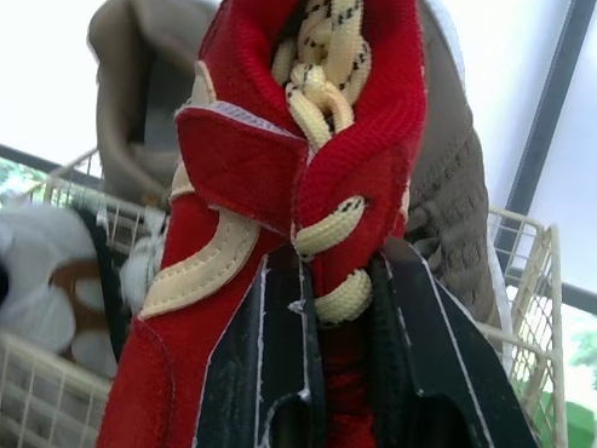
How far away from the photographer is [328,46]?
8.5 cm

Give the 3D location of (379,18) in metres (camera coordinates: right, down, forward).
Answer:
(0.015, -0.038, 0.085)

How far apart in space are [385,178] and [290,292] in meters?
0.03

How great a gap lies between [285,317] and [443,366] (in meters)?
0.02

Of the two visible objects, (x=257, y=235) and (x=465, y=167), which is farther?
(x=465, y=167)

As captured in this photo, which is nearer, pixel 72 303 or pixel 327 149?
pixel 327 149

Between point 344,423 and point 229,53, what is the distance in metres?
0.07

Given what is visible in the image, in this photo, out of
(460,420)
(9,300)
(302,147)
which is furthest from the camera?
(9,300)

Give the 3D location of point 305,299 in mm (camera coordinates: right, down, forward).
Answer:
(1, 11, 70)

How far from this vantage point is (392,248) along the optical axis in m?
0.08

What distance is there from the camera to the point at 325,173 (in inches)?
3.02

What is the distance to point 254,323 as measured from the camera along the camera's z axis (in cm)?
6.7

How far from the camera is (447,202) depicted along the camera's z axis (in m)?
0.19

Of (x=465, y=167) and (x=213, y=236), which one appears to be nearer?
(x=213, y=236)

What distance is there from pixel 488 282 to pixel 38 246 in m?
0.19

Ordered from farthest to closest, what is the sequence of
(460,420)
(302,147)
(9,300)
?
(9,300), (302,147), (460,420)

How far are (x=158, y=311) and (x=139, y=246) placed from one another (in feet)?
0.40

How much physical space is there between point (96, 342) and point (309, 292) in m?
0.16

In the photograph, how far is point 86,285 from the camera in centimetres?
20.6

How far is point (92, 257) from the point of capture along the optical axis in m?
0.21

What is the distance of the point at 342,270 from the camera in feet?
0.25

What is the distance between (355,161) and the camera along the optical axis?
7.6 cm

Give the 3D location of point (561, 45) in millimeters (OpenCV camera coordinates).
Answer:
(381, -259, 673)
